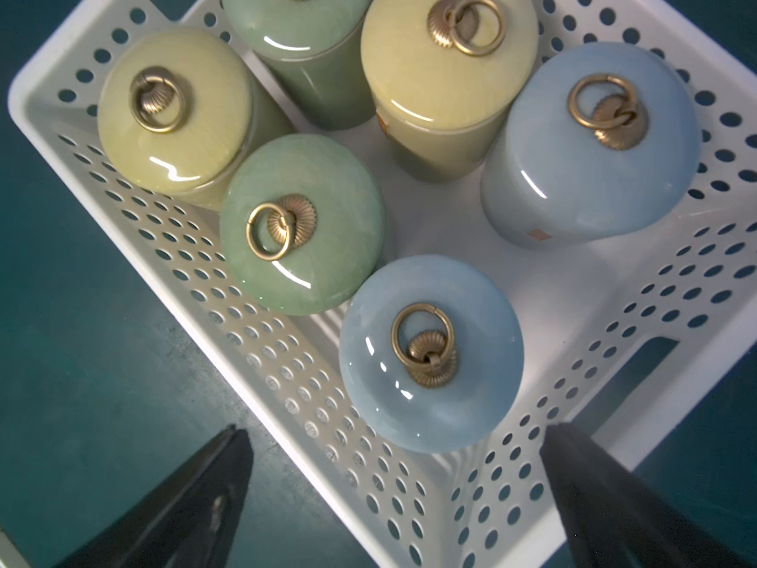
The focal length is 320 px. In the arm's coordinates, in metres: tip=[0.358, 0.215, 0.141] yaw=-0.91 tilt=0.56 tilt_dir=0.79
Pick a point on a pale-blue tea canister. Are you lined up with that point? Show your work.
Pale-blue tea canister: pixel (430, 330)
Spot straight below the gripper: (399, 411)
Error right in the picture ≈ 0.012 m
Error up in the picture ≈ 0.032 m
Picture right, in the arm's axes = (cos(yaw), sin(yaw)) = (cos(-0.91), sin(-0.91)) = (0.614, -0.790)
Picture up, in the arm's axes = (-sin(yaw), cos(yaw)) = (0.790, 0.614)
Move = error right × picture right + error up × picture up = 0.012 × (0.614, -0.790) + 0.032 × (0.790, 0.614) = (0.033, 0.010) m
Target = tip + move = (0.358, 0.215) + (0.033, 0.010) = (0.391, 0.225) m
Distance to move = √(0.033² + 0.010²) = 0.034 m
Lined up (within 0.02 m)? 0.034 ≥ 0.02, so no
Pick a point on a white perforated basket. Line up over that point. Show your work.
White perforated basket: pixel (695, 280)
Spot straight below the gripper: (399, 411)
Error right in the picture ≈ 0.161 m
Error up in the picture ≈ 0.055 m
Picture right, in the arm's axes = (cos(yaw), sin(yaw)) = (cos(-0.91), sin(-0.91)) = (0.614, -0.790)
Picture up, in the arm's axes = (-sin(yaw), cos(yaw)) = (0.790, 0.614)
Move = error right × picture right + error up × picture up = 0.161 × (0.614, -0.790) + 0.055 × (0.790, 0.614) = (0.142, -0.093) m
Target = tip + move = (0.358, 0.215) + (0.142, -0.093) = (0.500, 0.122) m
Distance to move = √(0.142² + (-0.093)²) = 0.170 m
Lined up before the move (within 0.02 m)? 0.170 ≥ 0.02, so no
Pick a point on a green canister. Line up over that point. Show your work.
Green canister: pixel (301, 36)
Spot straight below the gripper: (399, 411)
Error right in the picture ≈ -0.050 m
Error up in the picture ≈ 0.162 m
Picture right, in the arm's axes = (cos(yaw), sin(yaw)) = (cos(-0.91), sin(-0.91)) = (0.614, -0.790)
Picture up, in the arm's axes = (-sin(yaw), cos(yaw)) = (0.790, 0.614)
Move = error right × picture right + error up × picture up = -0.050 × (0.614, -0.790) + 0.162 × (0.790, 0.614) = (0.097, 0.139) m
Target = tip + move = (0.358, 0.215) + (0.097, 0.139) = (0.455, 0.354) m
Distance to move = √(0.097² + 0.139²) = 0.169 m
Lined up before the move (within 0.02 m)? 0.169 ≥ 0.02, so no
